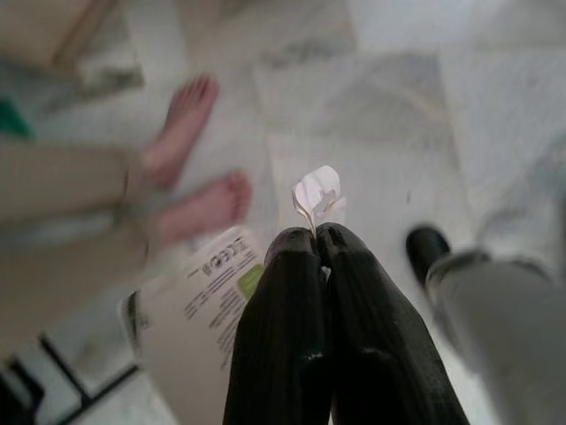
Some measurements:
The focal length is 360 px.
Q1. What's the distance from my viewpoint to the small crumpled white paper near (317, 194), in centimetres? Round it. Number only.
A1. 12

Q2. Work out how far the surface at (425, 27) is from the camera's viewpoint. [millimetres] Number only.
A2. 608

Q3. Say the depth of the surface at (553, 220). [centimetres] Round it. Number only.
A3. 57

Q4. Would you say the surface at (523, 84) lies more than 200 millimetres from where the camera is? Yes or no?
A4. yes

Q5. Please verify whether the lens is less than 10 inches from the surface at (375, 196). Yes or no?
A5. no

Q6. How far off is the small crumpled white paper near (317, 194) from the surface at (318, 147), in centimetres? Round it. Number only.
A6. 54

